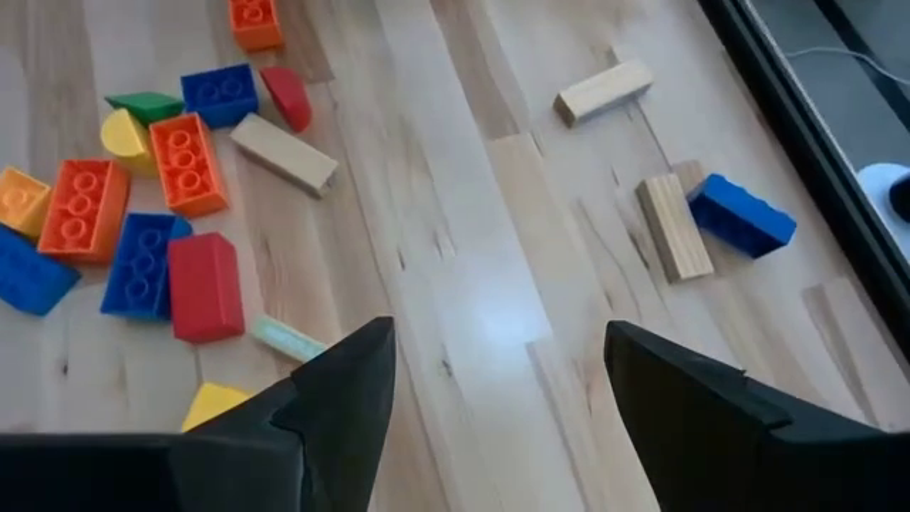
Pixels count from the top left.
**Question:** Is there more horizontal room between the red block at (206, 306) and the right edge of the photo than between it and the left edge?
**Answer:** Yes

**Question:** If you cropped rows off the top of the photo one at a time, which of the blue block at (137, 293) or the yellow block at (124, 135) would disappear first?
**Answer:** The yellow block

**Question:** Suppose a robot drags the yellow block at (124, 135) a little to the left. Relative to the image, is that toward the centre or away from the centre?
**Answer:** Away from the centre

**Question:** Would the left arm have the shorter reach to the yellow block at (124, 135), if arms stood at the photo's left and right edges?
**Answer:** Yes

